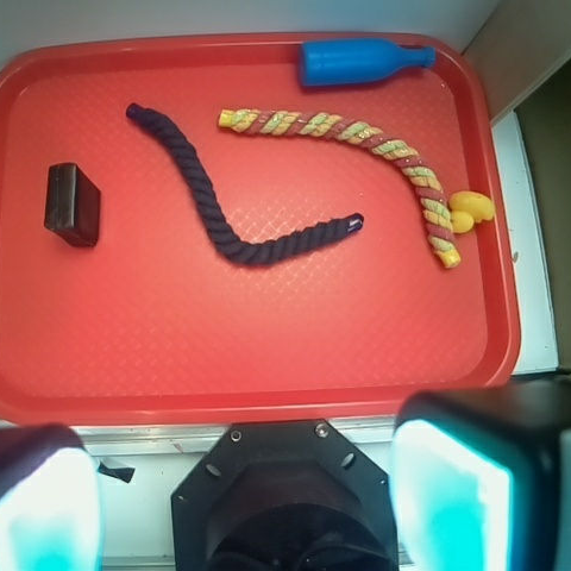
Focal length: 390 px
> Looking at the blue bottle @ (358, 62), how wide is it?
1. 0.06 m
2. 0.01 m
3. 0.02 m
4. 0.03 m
4
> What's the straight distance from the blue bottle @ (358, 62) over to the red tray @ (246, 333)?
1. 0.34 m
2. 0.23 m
2
